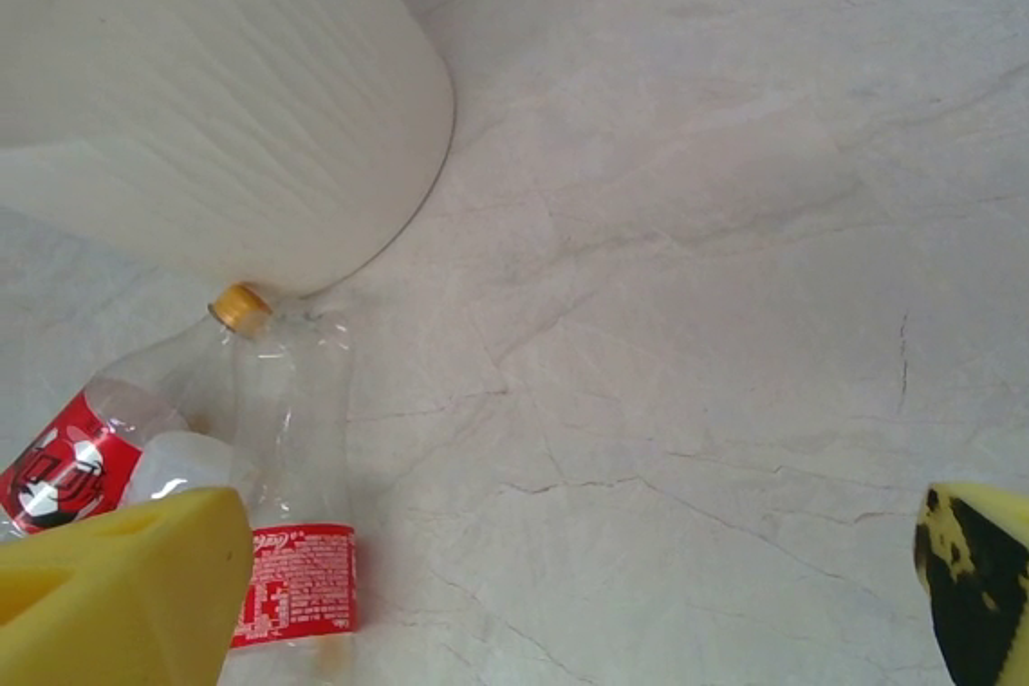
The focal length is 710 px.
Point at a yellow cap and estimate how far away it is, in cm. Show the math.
Location: (242, 311)
Endpoints: (223, 292), (259, 328)
Span in the image = √((259 - 223)² + (328 - 292)²) = 51 px
True span ≈ 2.8 cm
Distance = focal length · true span / span in the image = 710 · 2.8 / 51 = 39.0 cm
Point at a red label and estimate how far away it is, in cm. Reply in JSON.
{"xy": [302, 585], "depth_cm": 30.2}
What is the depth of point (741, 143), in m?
0.370
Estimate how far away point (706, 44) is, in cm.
40.7
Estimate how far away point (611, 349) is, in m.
0.348
